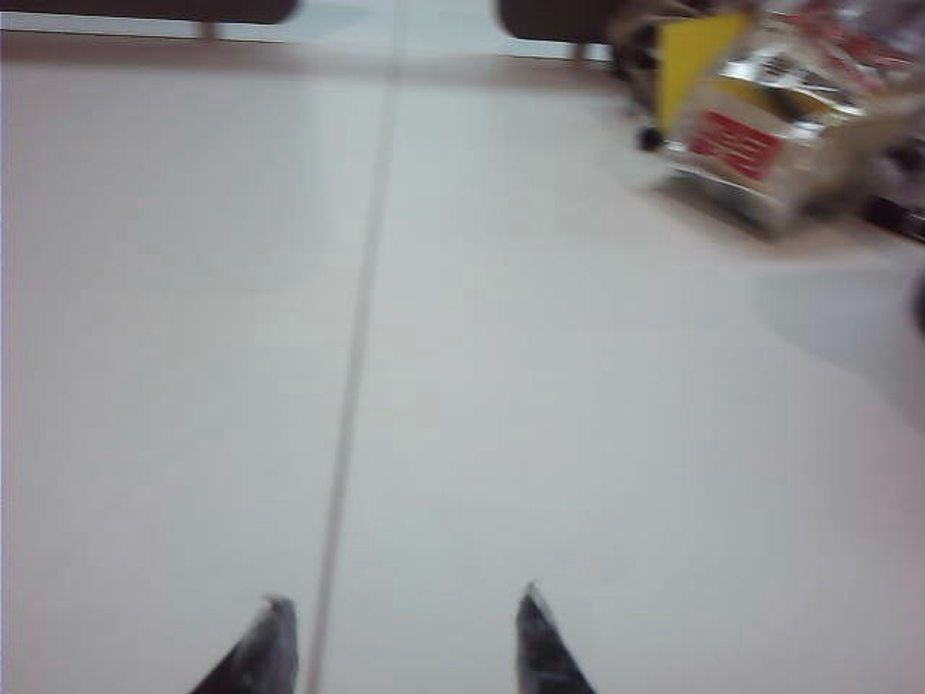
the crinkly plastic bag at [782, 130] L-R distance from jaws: 0.202 metres right
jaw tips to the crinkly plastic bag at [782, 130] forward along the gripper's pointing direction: 0.376 metres
